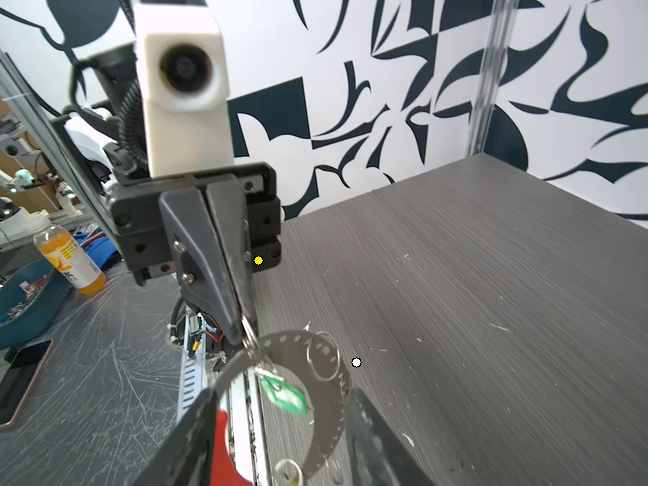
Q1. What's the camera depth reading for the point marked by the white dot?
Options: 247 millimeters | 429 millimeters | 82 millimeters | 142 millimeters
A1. 429 millimeters

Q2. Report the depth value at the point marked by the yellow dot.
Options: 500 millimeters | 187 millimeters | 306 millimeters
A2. 187 millimeters

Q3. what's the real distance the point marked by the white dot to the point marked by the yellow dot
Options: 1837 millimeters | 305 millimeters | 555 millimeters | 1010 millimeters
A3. 305 millimeters

